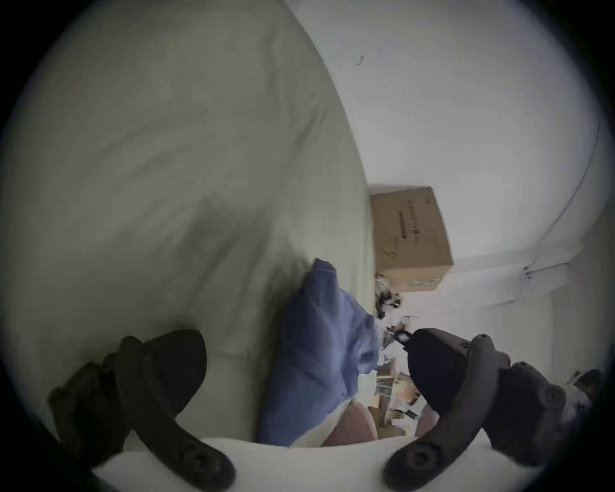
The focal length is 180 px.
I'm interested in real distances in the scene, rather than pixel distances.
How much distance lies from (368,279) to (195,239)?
75.3 cm

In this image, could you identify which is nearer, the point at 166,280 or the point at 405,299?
the point at 166,280

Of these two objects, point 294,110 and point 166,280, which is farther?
point 294,110

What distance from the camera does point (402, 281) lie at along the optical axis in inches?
43.52

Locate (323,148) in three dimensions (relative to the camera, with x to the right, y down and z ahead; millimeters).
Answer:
(32, -199, 335)

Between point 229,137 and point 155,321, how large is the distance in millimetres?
136

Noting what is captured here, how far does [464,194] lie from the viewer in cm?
102.8

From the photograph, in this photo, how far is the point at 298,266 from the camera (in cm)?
20.8

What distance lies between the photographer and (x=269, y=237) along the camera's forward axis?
0.162m

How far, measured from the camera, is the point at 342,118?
62.9 cm

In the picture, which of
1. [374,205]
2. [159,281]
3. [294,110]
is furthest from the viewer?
[374,205]

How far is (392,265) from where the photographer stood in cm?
98.7

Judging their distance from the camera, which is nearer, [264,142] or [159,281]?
[159,281]

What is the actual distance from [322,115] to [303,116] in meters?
0.147

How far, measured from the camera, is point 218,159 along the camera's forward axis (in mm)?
111

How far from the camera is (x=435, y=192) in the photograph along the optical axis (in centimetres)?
111.4

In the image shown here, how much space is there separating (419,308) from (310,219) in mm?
3578

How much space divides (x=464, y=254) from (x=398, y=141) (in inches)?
75.06

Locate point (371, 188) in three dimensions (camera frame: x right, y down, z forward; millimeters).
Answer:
(459, -421, 1224)

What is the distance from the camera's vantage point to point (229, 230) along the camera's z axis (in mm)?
120

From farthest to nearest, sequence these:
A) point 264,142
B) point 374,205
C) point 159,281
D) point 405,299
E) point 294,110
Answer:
point 405,299
point 374,205
point 294,110
point 264,142
point 159,281

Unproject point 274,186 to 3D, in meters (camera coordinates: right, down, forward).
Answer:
(-0.033, -0.061, 0.175)

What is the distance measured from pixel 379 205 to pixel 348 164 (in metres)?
0.753
